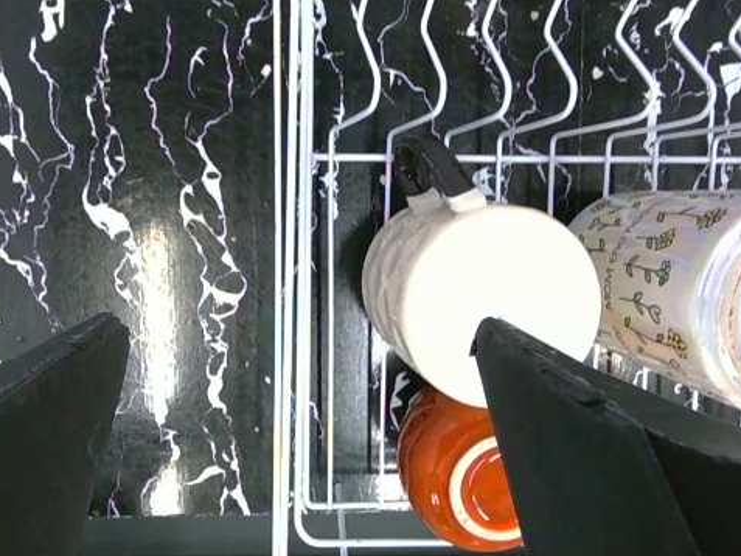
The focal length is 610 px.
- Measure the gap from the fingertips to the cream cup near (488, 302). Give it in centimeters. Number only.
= 11.3
